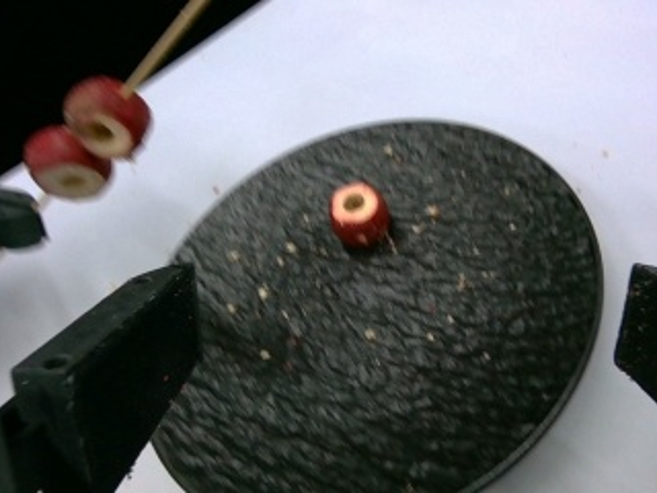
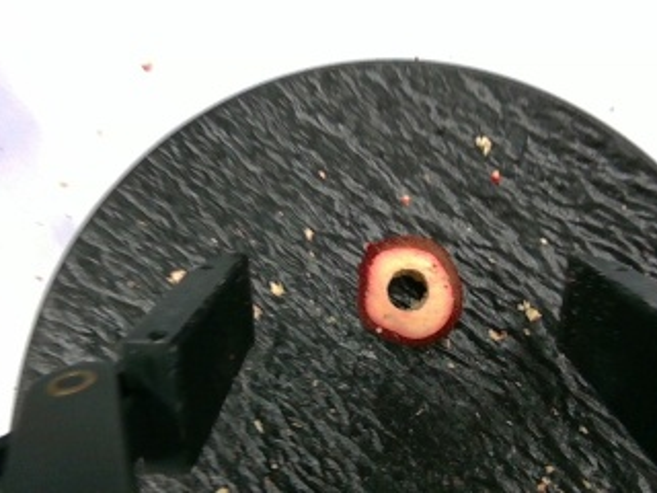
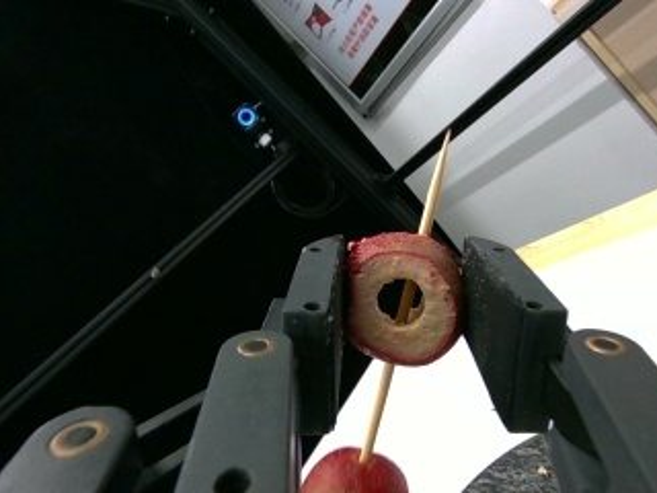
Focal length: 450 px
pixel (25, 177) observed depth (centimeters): 128.4
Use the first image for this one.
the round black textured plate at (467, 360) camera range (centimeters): 16.3
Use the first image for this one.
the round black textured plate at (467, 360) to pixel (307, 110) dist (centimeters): 25.0
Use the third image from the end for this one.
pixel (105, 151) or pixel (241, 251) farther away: pixel (241, 251)
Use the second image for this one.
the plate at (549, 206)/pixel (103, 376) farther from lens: plate at (549, 206)
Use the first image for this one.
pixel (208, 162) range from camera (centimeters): 35.3
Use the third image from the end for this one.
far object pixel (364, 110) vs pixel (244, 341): pixel (364, 110)
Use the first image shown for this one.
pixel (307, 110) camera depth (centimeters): 35.1
